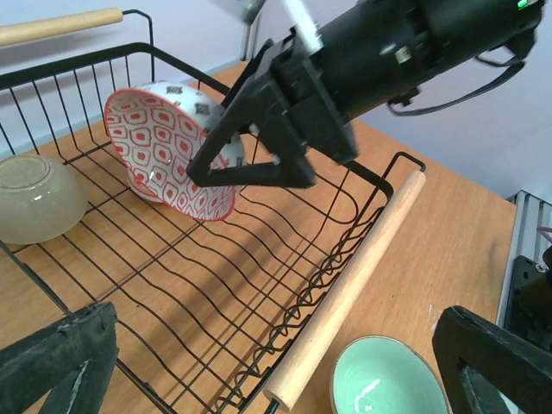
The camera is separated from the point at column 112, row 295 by 15.2 in.
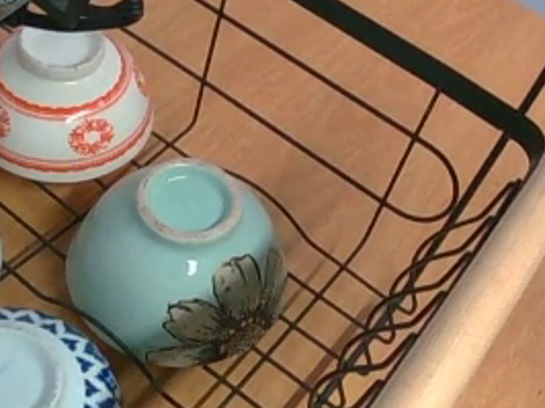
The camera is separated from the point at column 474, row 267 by 10.2 in.
